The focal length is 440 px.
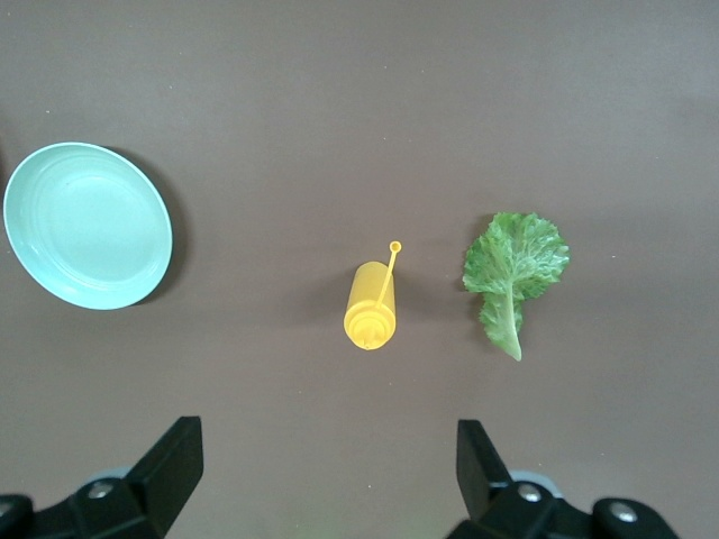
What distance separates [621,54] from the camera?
454mm

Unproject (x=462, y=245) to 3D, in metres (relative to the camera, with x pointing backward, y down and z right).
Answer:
(-0.520, -0.031, 0.119)

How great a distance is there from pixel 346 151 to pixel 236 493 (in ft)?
1.70

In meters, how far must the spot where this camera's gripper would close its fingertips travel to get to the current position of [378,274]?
0.32

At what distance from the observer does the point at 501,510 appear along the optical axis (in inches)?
3.86

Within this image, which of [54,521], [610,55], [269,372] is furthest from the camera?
[269,372]

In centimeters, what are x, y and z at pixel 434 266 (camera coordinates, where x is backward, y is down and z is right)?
(-52.9, -0.6, 8.7)

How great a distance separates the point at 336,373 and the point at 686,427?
475 millimetres

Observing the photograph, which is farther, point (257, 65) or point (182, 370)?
point (182, 370)

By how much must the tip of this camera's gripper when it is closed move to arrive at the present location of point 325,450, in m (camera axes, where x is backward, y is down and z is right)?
(-0.449, 0.194, -0.042)

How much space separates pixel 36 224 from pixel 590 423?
75.4 cm

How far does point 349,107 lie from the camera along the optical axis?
1.573ft

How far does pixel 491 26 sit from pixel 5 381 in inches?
30.30

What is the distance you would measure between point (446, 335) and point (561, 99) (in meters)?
0.30

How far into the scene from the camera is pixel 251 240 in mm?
528

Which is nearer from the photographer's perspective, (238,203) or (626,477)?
(238,203)

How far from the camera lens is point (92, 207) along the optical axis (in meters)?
0.52

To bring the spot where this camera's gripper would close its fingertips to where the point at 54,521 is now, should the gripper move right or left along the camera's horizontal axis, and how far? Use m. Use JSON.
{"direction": "left", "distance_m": 0.061}

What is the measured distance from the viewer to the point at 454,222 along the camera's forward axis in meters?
0.51

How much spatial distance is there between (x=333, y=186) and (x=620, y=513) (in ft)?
1.47

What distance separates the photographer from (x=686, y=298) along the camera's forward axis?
526 millimetres

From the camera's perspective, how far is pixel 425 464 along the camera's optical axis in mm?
612

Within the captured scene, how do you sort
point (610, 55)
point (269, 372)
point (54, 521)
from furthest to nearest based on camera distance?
point (269, 372)
point (610, 55)
point (54, 521)

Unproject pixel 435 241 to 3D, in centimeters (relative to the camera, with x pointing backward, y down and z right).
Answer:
(-52.0, -3.5, 8.7)

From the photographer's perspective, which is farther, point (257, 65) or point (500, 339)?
point (500, 339)

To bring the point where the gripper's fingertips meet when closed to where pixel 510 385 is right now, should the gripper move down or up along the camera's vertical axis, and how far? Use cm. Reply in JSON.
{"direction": "down", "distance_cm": 9.1}

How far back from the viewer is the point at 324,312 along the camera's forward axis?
551mm
